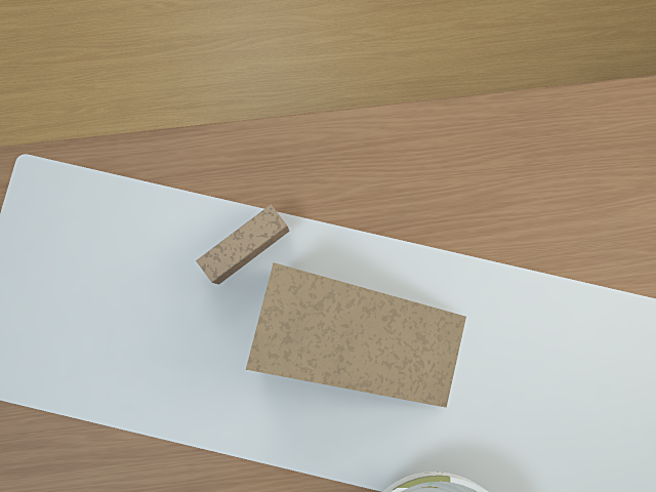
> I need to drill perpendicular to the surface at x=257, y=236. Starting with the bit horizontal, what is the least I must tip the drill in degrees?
90°.
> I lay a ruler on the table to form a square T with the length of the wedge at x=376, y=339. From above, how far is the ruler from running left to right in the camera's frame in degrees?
78°.
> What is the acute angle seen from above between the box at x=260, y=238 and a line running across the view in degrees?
37°.
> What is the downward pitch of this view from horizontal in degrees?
84°.
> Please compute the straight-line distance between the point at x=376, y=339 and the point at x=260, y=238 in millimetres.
131 mm.
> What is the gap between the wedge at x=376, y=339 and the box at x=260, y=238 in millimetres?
25 mm.
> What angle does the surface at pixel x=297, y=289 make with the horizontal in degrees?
28°.
